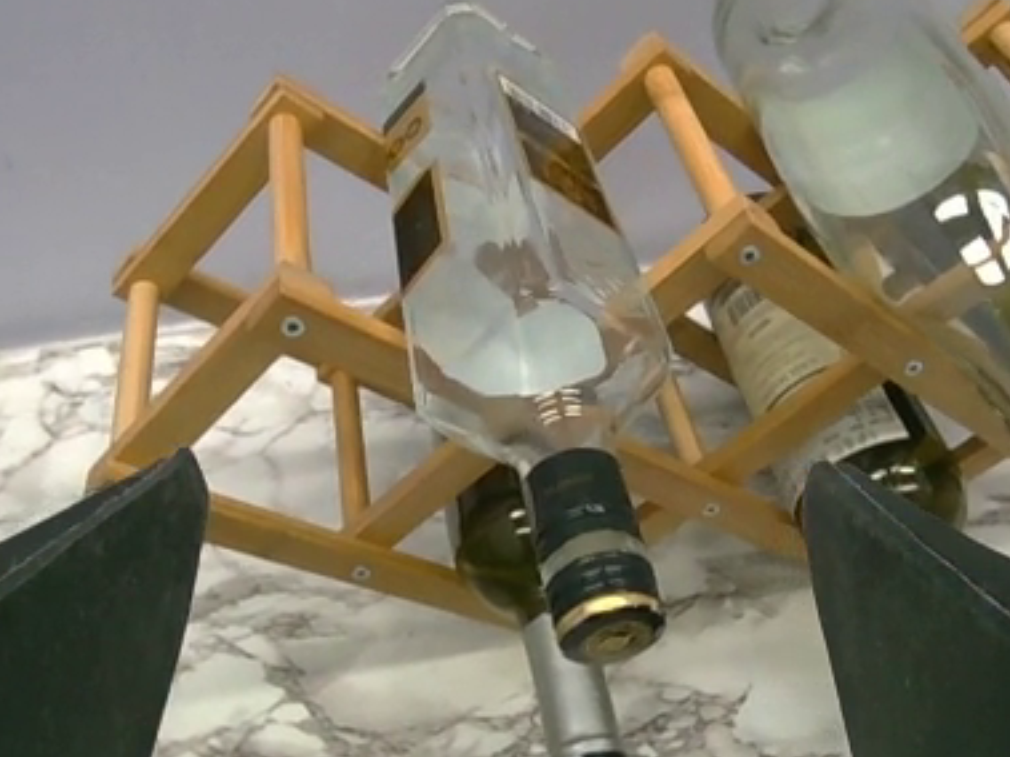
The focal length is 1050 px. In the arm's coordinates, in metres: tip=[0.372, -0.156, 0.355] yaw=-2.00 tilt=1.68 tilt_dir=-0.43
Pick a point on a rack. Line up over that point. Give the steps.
Rack: at (305, 329)
Spot straight below the gripper: below the image
Gap right in the image ≈ -0.072 m
Gap up in the image ≈ 0.150 m
Image right, in the arm's axes = (cos(yaw), sin(yaw)) = (cos(-2.00), sin(-2.00)) = (-0.416, -0.909)
Image up, in the arm's axes = (-sin(yaw), cos(yaw)) = (0.909, -0.416)
Move = gap right * image right + gap up * image up = -0.072 * (-0.416, -0.909) + 0.150 * (0.909, -0.416) = (0.166, 0.003) m
Goal = tip + move = (0.372, -0.156) + (0.166, 0.003) = (0.538, -0.153) m
Distance to move = sqrt(0.166^2 + 0.003^2) = 0.166 m
Lined up before the move (within 0.02 m)? 0.166 >= 0.02, so no
